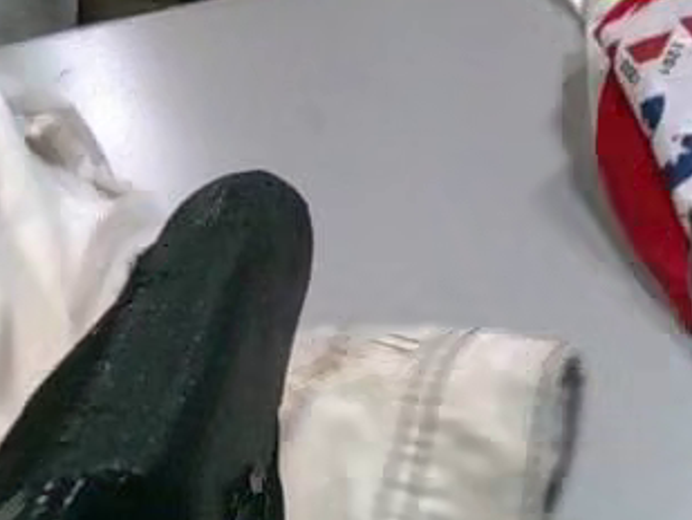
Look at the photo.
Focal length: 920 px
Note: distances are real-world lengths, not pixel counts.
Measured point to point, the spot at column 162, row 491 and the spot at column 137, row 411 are 0.6 cm apart.
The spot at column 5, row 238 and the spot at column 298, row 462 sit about 12.8 cm from each other.
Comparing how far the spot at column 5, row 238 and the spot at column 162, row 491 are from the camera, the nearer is the spot at column 162, row 491.
